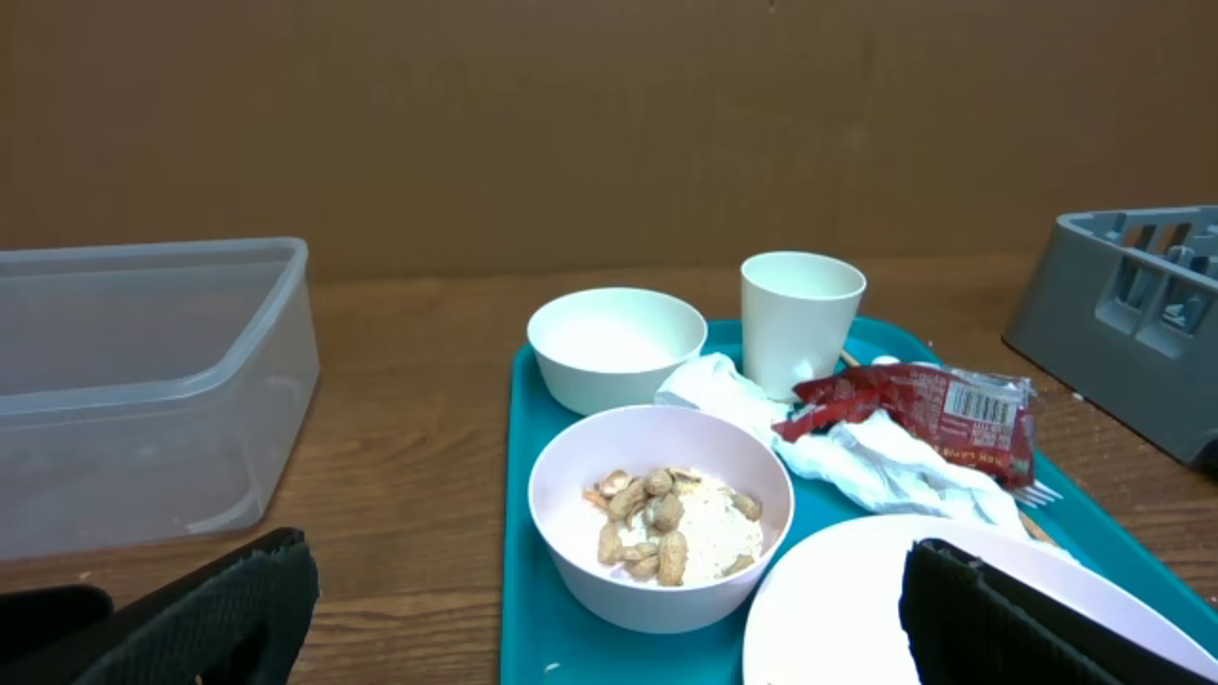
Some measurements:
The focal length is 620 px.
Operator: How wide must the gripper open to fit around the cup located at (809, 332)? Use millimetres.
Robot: 63 mm
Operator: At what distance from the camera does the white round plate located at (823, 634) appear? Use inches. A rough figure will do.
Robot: 10 in
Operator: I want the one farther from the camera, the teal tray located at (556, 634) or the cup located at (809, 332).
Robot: The cup
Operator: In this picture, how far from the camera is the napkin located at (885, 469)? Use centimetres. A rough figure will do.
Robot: 32 cm
